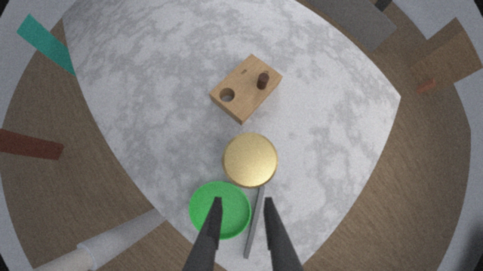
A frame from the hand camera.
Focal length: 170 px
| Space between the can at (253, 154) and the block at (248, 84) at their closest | 3.4 cm |
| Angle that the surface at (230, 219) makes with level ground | 0° |
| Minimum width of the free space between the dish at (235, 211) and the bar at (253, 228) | 0.7 cm |
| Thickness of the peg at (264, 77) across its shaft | 1.9 cm |
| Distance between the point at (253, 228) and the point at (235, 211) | 4.8 cm |
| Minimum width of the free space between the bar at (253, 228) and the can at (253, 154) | 1.5 cm |
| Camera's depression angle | 79° |
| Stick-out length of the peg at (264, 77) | 3.2 cm |
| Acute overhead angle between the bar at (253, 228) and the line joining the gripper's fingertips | 79° |
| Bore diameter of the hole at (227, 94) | 2.9 cm |
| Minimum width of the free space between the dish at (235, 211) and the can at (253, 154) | 1.0 cm |
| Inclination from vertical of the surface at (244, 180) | 90° |
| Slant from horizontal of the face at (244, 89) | 0° |
